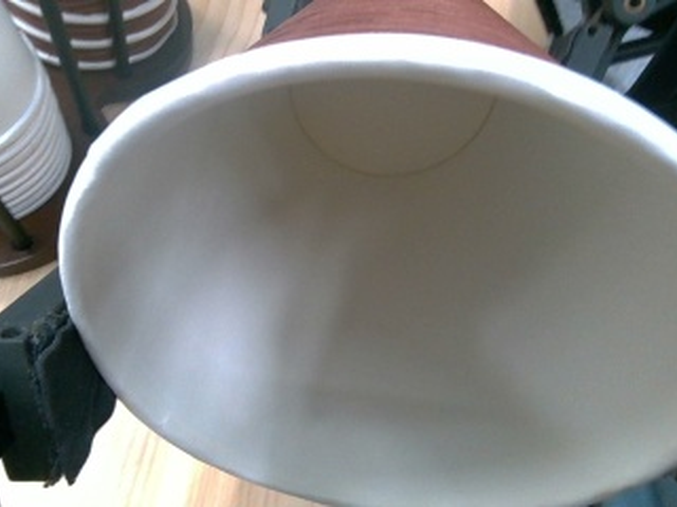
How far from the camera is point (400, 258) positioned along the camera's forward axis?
11.2cm

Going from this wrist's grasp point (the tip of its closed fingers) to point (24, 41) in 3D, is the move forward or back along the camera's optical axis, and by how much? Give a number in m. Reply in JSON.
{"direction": "forward", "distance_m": 0.040}

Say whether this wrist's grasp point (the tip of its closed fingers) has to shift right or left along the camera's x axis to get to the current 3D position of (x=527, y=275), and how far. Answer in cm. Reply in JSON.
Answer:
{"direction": "right", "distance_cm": 3.7}

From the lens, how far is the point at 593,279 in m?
0.078

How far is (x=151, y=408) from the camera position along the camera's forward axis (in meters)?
0.074

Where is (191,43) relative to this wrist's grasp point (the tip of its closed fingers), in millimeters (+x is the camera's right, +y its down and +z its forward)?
(-83, -126, 139)

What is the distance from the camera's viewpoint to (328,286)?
0.354 ft

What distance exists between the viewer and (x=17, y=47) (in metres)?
0.146

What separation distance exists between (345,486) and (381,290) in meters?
0.043

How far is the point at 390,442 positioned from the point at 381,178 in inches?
2.57

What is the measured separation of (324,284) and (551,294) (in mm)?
47

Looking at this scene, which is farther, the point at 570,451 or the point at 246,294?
the point at 246,294

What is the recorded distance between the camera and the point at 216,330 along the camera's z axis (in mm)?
90

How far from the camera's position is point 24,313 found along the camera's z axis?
0.061 m

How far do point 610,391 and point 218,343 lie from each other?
2.62 inches

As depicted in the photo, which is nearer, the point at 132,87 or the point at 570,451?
the point at 570,451

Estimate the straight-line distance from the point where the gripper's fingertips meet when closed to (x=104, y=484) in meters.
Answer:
0.130

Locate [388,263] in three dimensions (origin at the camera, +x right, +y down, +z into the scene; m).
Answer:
(0.012, 0.002, 0.112)

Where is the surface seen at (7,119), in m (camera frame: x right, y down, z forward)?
(-0.114, -0.047, 0.147)

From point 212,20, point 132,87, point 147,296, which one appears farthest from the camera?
point 212,20

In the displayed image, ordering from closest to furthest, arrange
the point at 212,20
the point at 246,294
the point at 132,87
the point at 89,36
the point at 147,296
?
1. the point at 147,296
2. the point at 246,294
3. the point at 89,36
4. the point at 132,87
5. the point at 212,20

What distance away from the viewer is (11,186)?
0.164 m

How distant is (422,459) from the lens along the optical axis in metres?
0.088

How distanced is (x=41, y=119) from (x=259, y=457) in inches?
6.06

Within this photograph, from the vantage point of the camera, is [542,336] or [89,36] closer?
[542,336]

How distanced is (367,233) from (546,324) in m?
0.046

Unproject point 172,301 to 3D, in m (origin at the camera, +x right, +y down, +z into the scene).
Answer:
(-0.030, 0.009, 0.081)
